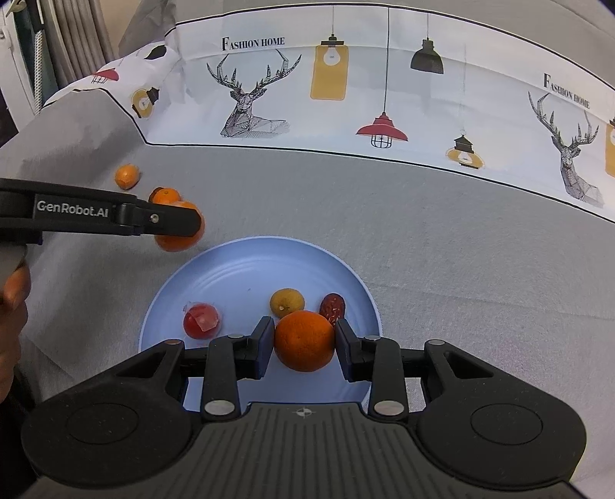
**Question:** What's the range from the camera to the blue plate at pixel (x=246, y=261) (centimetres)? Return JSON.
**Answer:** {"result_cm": 27.8}

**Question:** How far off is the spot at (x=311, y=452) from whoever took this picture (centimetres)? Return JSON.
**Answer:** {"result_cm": 4.3}

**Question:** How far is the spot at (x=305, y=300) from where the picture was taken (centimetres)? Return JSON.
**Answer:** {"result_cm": 24.2}

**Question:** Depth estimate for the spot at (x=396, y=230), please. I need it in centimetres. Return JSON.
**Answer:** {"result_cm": 30.4}

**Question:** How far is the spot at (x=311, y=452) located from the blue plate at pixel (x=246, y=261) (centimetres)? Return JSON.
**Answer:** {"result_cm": 24.3}

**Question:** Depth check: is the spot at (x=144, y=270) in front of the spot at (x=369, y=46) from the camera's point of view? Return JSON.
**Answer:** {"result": true}

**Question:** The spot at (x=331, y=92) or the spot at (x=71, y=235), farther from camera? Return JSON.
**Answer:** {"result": "spot at (x=331, y=92)"}

